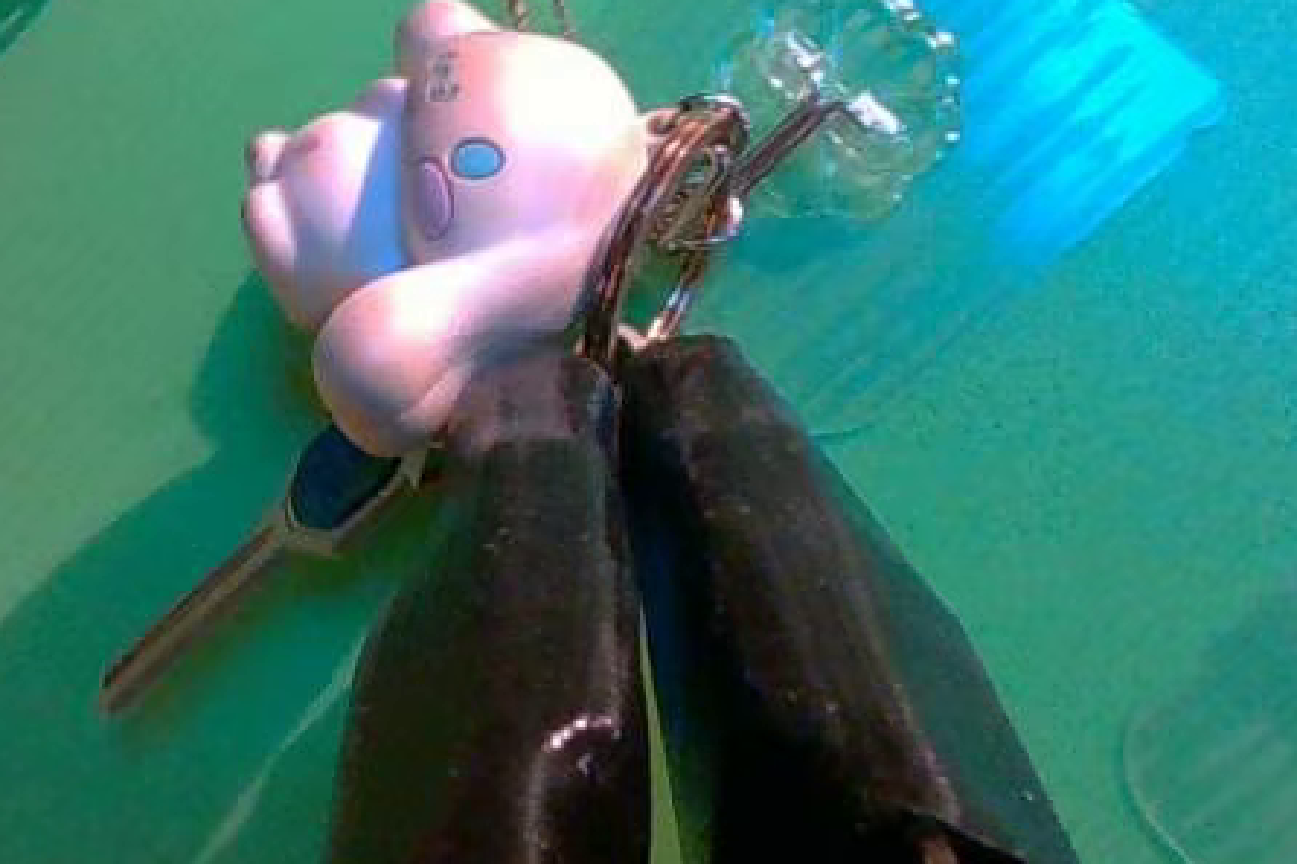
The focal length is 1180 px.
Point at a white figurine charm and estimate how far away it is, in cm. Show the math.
Position in the image: (431, 222)
Edges: (297, 325), (610, 69)
Size in pixels = sqrt((610 - 297)^2 + (325 - 69)^2) = 404 px
Actual size ≈ 3.9 cm
Depth = focal length * actual size / size in pixels = 1180 * 3.9 / 404 = 11.4 cm
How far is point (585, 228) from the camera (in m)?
0.11
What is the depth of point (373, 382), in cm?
9.9
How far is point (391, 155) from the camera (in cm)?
11.0
